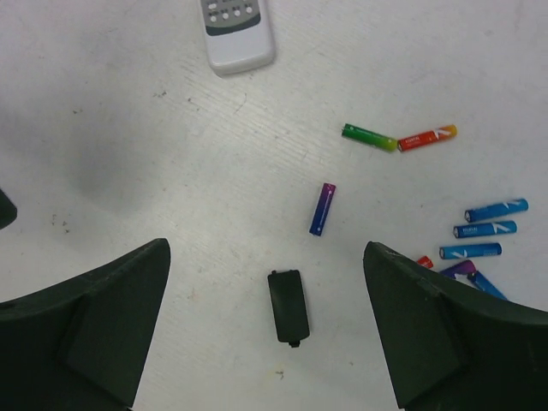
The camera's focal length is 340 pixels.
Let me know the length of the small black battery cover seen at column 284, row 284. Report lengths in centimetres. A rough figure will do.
Roughly 6 centimetres at its longest.
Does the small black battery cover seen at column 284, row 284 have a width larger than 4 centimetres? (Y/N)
N
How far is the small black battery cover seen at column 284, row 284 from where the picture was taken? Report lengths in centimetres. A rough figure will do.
28 centimetres.
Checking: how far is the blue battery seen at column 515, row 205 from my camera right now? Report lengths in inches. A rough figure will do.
About 10 inches from the camera.
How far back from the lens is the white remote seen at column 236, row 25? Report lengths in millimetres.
It's 262 millimetres away.
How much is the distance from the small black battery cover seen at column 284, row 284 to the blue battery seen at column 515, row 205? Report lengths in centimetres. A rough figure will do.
Best guess: 19 centimetres.
